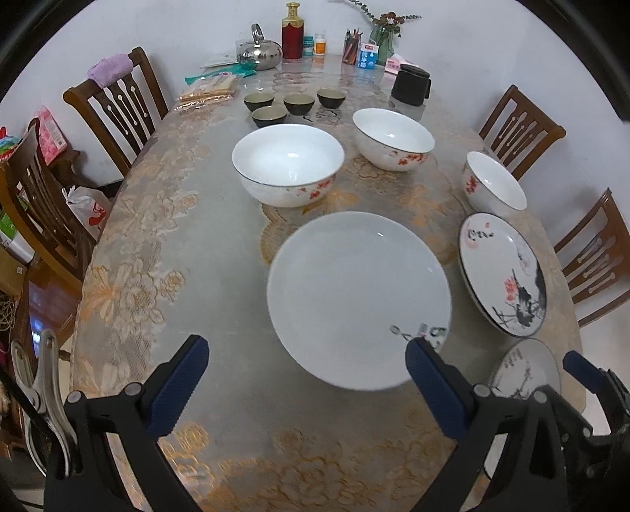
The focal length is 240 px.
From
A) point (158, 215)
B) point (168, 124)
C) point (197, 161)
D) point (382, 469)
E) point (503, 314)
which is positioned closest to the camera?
point (382, 469)

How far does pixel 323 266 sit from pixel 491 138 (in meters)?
1.342

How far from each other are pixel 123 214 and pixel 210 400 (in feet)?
0.949

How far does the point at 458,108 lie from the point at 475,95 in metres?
0.147

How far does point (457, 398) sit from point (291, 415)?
160 millimetres

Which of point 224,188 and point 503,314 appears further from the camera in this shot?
point 224,188

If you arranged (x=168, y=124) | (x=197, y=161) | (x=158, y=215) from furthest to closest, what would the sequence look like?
(x=168, y=124) > (x=197, y=161) > (x=158, y=215)

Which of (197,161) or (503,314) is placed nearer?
(503,314)

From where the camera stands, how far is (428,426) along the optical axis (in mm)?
176

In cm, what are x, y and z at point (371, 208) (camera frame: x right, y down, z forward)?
(8.5, -7.8, 29.4)

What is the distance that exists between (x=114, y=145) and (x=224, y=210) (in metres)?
0.703

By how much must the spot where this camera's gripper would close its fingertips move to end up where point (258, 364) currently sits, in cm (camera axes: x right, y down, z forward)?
(-4.2, 5.1, 7.2)

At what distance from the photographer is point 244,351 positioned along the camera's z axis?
20.8 cm

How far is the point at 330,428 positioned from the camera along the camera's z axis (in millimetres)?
178

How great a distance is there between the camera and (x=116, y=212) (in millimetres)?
279

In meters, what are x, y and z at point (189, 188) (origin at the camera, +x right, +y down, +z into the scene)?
(-0.162, -0.113, 0.299)

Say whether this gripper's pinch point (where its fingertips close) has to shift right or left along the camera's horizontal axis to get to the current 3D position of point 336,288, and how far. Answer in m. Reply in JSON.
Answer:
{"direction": "right", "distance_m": 0.032}

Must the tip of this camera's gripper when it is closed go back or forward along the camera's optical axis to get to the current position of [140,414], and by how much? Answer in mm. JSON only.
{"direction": "back", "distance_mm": 77}

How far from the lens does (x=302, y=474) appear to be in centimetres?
15.6

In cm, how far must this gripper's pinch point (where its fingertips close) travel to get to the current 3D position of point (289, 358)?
9.0

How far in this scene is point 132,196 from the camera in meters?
0.294

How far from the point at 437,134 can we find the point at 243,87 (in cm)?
49.3

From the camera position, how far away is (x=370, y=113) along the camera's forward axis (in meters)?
0.315

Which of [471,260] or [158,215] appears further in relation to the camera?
[158,215]

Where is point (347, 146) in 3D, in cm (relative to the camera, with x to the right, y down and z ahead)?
(7.0, -20.3, 35.7)

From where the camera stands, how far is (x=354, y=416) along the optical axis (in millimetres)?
183

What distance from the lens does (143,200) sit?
29.0 centimetres
